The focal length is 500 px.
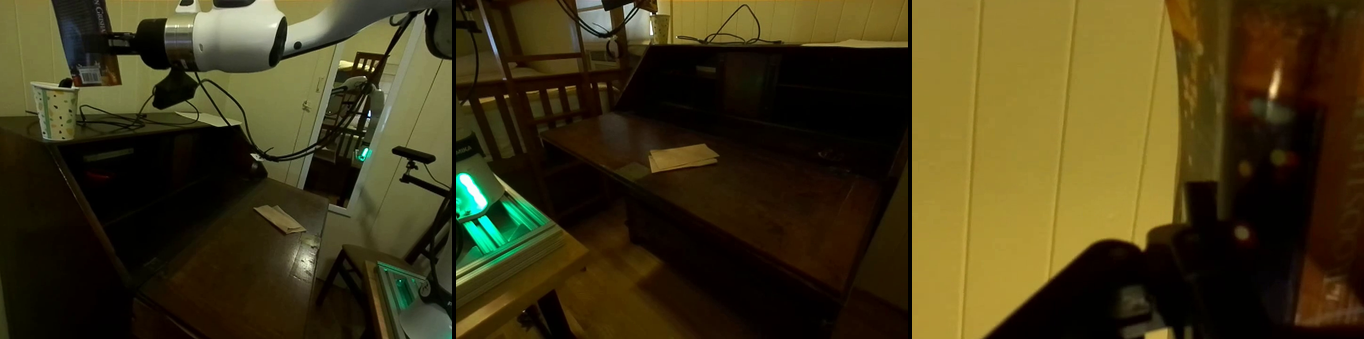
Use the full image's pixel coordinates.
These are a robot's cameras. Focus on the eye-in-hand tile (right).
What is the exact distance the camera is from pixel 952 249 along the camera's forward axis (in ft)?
1.66

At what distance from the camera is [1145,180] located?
0.51 meters

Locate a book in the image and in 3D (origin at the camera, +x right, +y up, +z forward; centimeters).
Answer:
[1303, 130], at (3.7, 0.9, 11.1)

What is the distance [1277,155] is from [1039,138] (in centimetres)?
39.1

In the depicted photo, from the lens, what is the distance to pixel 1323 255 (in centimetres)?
12.0

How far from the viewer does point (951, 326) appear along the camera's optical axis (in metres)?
0.53

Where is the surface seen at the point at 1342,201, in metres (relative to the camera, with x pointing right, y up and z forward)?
(0.048, -0.007, 0.115)

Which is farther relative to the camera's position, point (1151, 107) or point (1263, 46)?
point (1151, 107)

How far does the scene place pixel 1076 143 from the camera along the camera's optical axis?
0.49 metres

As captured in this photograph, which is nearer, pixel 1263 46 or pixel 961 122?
pixel 1263 46

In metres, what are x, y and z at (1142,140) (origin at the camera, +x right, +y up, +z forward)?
(0.005, 0.029, 0.501)

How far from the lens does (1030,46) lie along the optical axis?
1.510 feet

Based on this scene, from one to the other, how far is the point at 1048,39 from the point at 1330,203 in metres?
0.39

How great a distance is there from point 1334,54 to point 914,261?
49.0 cm

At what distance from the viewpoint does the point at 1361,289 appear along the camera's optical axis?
125 mm

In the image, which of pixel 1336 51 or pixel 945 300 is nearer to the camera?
pixel 1336 51

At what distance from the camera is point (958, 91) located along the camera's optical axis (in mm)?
463
